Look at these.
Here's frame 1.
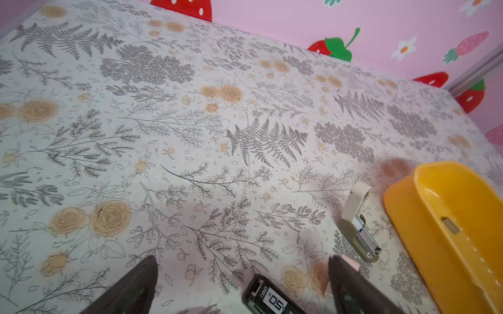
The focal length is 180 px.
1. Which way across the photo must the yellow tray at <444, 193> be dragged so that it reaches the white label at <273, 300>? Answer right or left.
left
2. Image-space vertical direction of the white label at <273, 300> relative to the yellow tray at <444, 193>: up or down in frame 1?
down
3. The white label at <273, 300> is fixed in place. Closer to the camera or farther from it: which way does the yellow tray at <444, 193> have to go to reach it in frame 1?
closer
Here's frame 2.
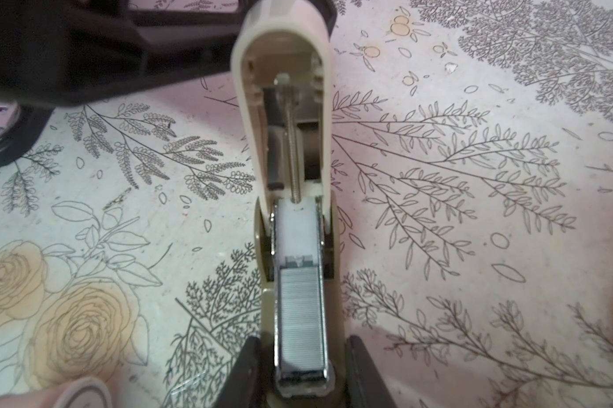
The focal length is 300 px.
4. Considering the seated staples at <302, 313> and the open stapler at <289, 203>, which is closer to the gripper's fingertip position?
the seated staples
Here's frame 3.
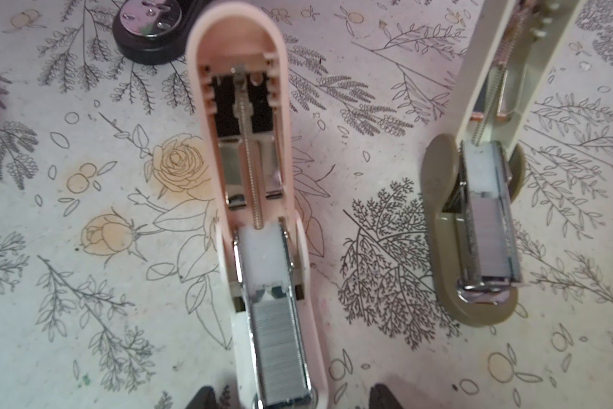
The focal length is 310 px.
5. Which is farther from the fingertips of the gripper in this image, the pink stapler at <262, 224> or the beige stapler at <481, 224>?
the beige stapler
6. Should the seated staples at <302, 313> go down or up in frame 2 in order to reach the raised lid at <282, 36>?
up
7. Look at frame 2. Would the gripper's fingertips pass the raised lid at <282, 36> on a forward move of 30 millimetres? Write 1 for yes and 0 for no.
1
